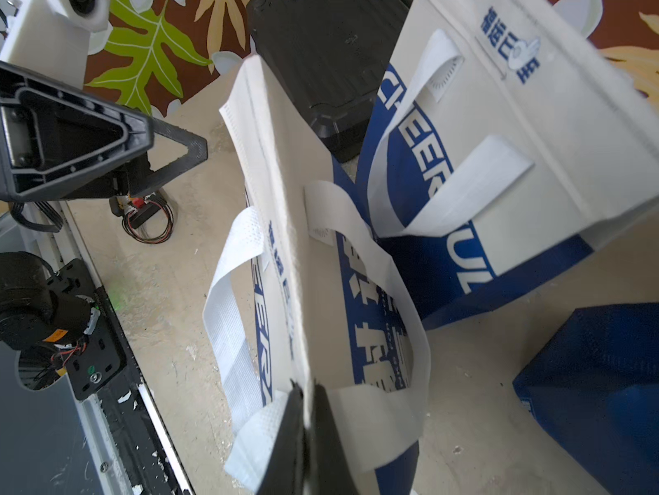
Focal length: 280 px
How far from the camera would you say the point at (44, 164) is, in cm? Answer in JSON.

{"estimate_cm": 13.8}

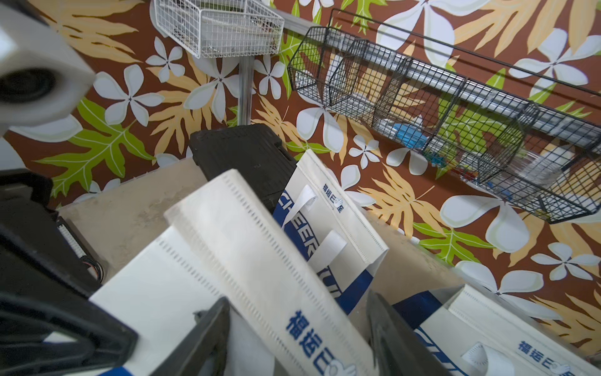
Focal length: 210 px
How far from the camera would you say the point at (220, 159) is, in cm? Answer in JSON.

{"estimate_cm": 58.5}

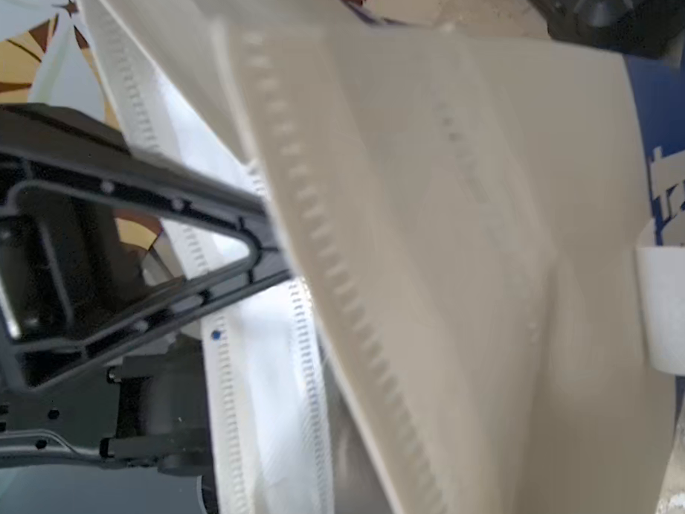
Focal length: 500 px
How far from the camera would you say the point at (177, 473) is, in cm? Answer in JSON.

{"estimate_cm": 39.8}

